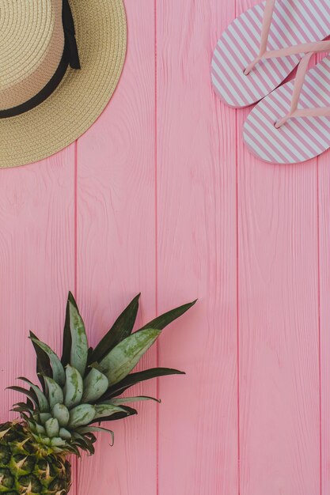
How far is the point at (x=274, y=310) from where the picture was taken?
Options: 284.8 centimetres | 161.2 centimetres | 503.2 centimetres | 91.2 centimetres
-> 91.2 centimetres
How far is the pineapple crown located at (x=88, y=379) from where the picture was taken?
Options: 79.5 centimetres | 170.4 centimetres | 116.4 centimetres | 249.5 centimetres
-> 79.5 centimetres
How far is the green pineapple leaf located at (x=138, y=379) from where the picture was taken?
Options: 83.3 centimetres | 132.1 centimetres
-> 83.3 centimetres
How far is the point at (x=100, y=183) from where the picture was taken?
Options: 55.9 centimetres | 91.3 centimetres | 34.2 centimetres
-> 91.3 centimetres
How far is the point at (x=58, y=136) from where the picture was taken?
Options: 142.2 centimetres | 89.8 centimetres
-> 89.8 centimetres
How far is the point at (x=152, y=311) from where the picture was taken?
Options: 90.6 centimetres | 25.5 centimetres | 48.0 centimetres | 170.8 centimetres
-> 90.6 centimetres
